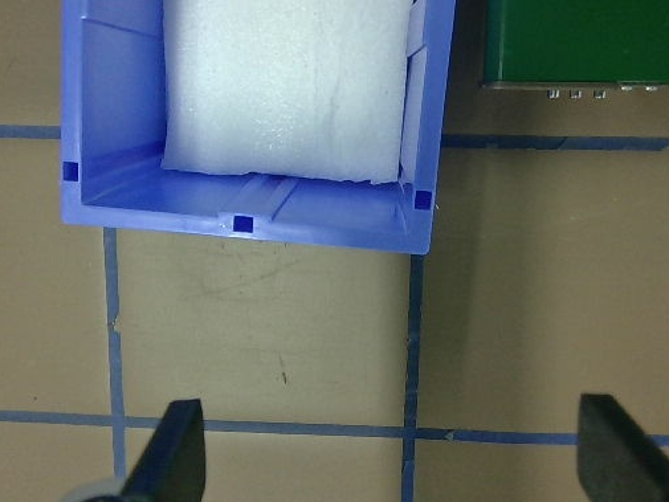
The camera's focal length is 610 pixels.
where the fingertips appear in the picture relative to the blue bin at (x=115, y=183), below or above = Below
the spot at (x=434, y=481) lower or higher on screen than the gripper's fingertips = Lower
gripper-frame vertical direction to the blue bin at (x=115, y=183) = Up
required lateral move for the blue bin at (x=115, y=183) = Left
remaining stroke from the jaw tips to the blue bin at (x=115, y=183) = 21.1 cm
